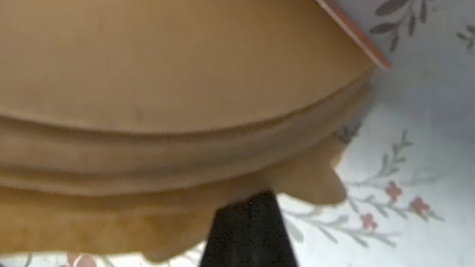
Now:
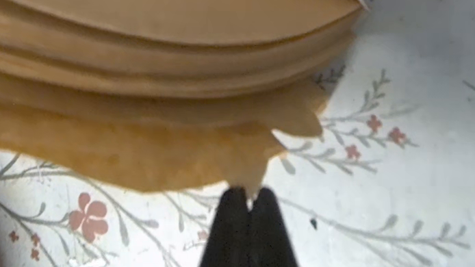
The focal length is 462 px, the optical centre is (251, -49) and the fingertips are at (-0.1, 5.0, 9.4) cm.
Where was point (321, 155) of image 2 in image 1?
[333, 223]
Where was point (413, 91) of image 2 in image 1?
[438, 157]
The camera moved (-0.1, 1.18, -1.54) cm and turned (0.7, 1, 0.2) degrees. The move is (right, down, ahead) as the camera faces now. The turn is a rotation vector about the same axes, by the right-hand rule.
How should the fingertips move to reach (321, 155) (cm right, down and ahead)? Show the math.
Same point in image 1: (333, 223)
Lens distortion: small
Without the rotation = (333, 223) rotated by (-0.7, -1, -0.2) degrees = (326, 230)
Disparity in y = 230 - 155 = 75 px
Pixels from centre = 230 - (-49) = 279 px
Depth = (focal length · move down - pixels from centre · move ahead) / disparity = (462 · 1.18 - 279 · (-1.54)) / 75 = (545.16 - (-429.66)) / 75 = 974.82 / 75 = 13.0 cm
Right of the camera ≈ 2.0 cm
Down from the camera ≈ 5.4 cm
Offset = (right, down, depth) - fingertips = (2.0, 5.4, 13.0) - (-0.1, 5.0, 9.4) = (2.1, 0.4, 3.6) cm
Between the fingers? no
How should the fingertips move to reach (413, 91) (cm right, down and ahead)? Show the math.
Same point in image 1: (438, 157)
Lens distortion: small
Without the rotation = (438, 157) rotated by (-0.7, -1, -0.2) degrees = (430, 162)
Disparity in y = 162 - 91 = 71 px
Pixels from centre = 162 - (-49) = 211 px
Depth = (focal length · move down - pixels from centre · move ahead) / disparity = (462 · 1.18 - 211 · (-1.54)) / 71 = (545.16 - (-324.94)) / 71 = 870.1 / 71 = 12.3 cm
Right of the camera ≈ 4.3 cm
Down from the camera ≈ 3.5 cm
Offset = (right, down, depth) - fingertips = (4.3, 3.5, 12.3) - (-0.1, 5.0, 9.4) = (4.4, -1.5, 2.9) cm
Between the fingers? no
